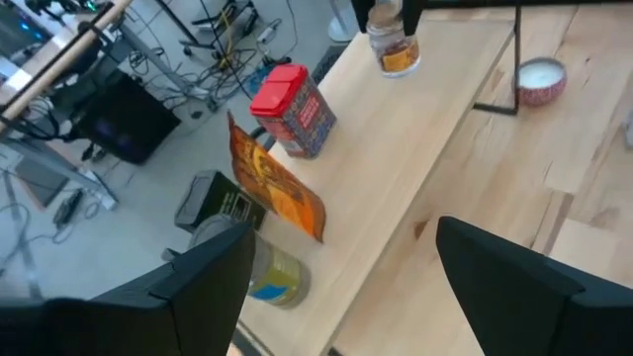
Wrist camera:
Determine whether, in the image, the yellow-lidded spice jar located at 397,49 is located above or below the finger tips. Above.
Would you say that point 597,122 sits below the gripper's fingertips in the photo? No.
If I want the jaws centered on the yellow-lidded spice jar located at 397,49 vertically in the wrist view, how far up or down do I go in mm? Up: 68 mm.
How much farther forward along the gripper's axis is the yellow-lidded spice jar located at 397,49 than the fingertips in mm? Around 206 mm.
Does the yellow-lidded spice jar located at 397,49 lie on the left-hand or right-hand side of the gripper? Right.
